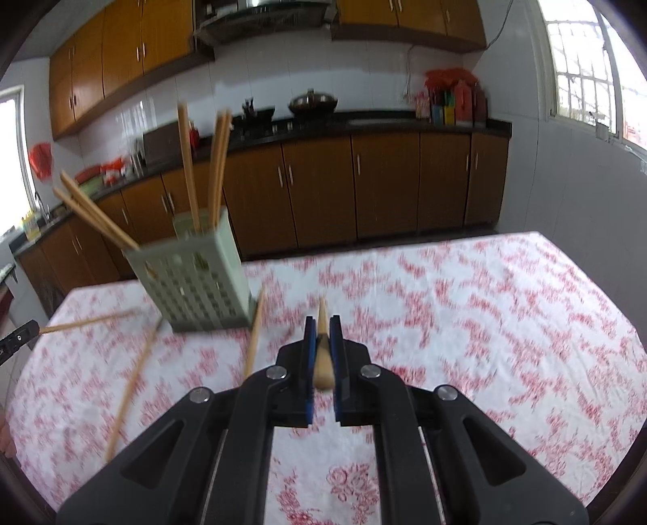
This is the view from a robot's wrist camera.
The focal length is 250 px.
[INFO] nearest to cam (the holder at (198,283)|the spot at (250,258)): The holder at (198,283).
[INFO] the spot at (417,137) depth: 122.4 cm.
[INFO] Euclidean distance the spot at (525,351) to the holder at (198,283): 39.5 cm.
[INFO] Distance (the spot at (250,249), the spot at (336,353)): 153.9 cm.
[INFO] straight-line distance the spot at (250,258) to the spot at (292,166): 66.1 cm.
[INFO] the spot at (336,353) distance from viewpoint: 8.8 cm.
